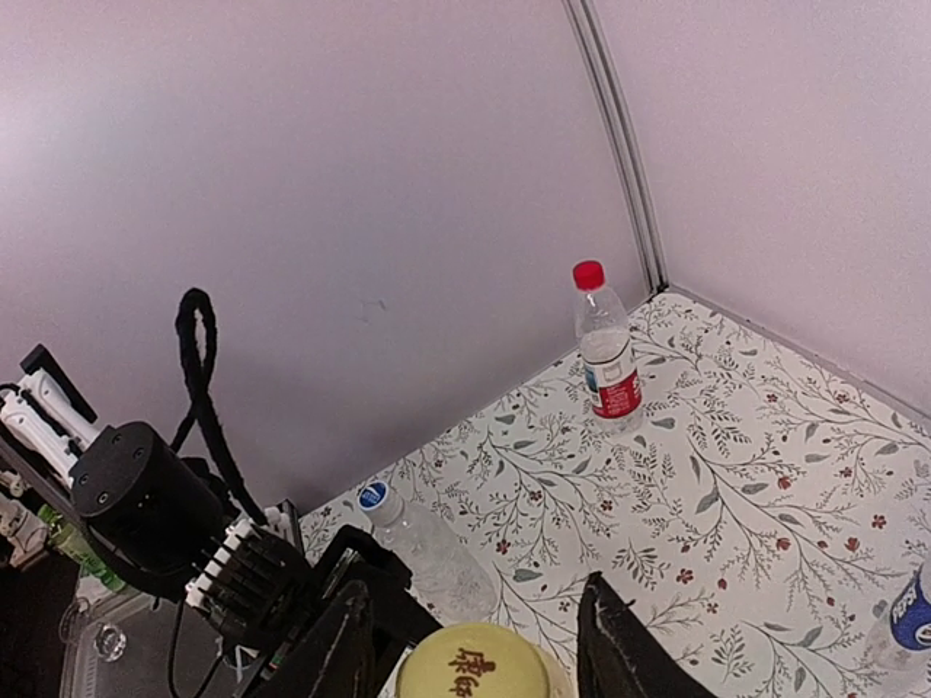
<question>Euclidean distance, fingertips → the yellow cap near (473, 672) (centimetres)? Leave out the unit.</question>
<answer>1.8</answer>
